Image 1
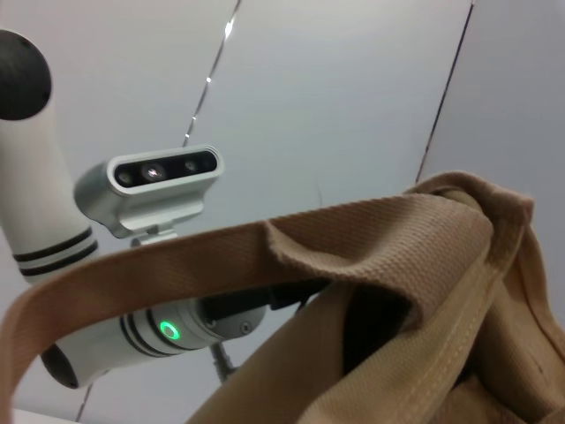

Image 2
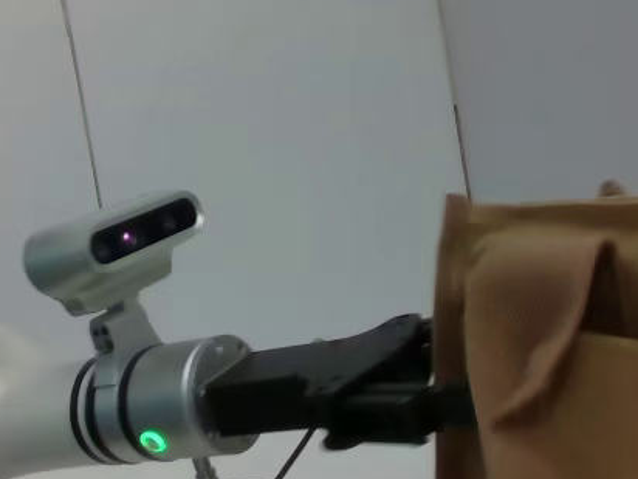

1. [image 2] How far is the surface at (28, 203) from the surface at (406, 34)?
Approximately 42.7 cm.
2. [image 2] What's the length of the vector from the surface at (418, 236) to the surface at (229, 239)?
Approximately 21.6 cm.
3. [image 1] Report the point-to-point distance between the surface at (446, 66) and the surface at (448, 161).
Best guess: 18.2 cm.
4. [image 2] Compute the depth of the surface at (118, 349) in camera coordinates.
49.6 cm or so.
